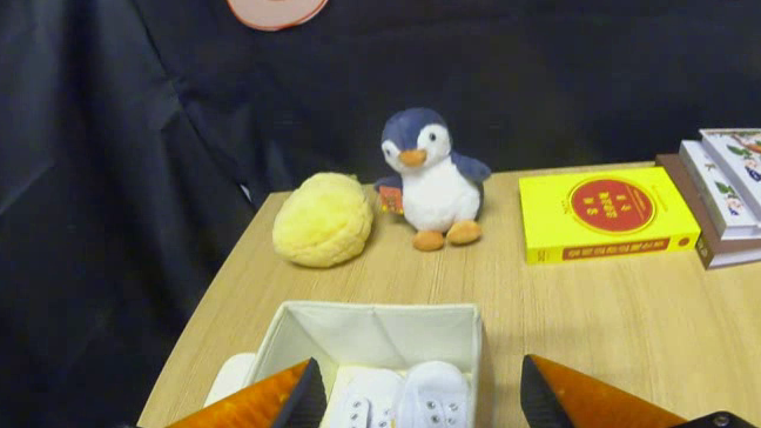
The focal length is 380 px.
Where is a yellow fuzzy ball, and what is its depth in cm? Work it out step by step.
Location: (323, 219)
Edges: (274, 221), (374, 221)
Apparent size = 374 - 274 = 100 px
Actual size ~ 15.5 cm
Depth = focal length * actual size / apparent size = 380 * 15.5 / 100 = 58.9 cm
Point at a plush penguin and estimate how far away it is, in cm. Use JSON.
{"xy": [432, 178], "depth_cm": 55.2}
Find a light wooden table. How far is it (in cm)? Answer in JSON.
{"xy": [712, 338], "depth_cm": 35.0}
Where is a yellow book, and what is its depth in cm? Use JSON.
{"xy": [608, 213], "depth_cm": 52.6}
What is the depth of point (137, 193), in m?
0.805
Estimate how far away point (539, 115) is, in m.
0.728
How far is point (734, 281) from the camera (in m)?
0.403
